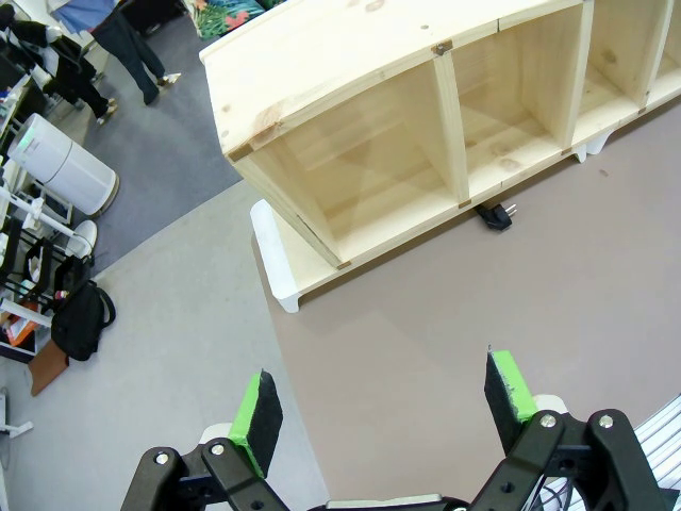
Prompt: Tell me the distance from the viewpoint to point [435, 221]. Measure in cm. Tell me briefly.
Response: In camera coordinates, point [435, 221] has a depth of 52.5 centimeters.

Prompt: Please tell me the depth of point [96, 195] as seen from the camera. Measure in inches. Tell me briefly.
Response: In camera coordinates, point [96, 195] has a depth of 86.9 inches.

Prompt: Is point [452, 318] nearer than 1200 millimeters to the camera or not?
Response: yes

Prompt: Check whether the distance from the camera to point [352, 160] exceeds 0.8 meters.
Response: no

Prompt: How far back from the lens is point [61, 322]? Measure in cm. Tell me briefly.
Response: From the lens, point [61, 322] is about 185.2 centimeters away.

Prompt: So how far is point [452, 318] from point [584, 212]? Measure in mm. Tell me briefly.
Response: In the real scene, point [452, 318] and point [584, 212] are separated by 268 millimeters, point to point.

